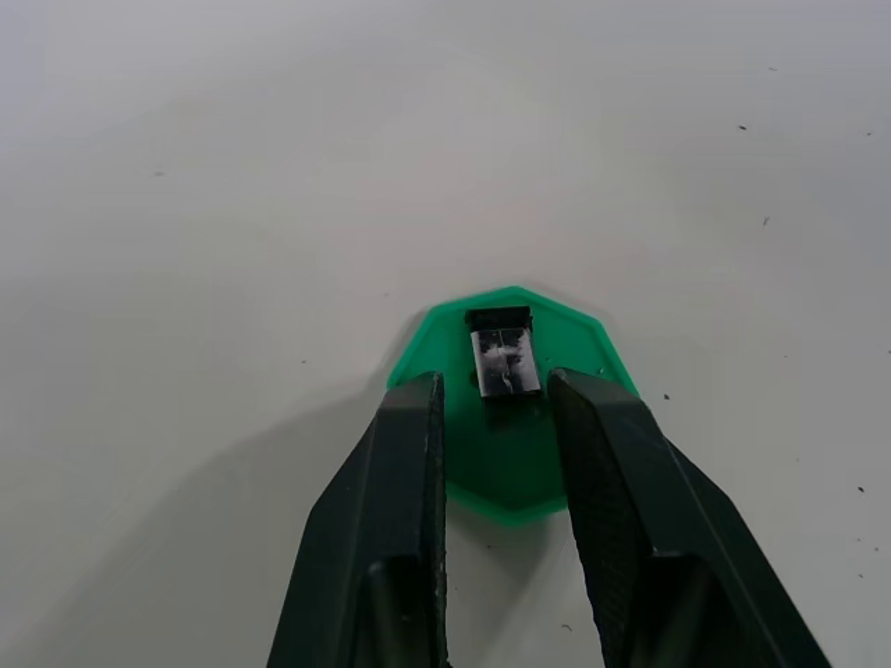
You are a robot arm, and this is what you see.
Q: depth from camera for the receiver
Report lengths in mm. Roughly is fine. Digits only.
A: 107
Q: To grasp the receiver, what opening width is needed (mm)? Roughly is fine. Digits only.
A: 12
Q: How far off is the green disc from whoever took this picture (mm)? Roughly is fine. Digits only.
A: 99
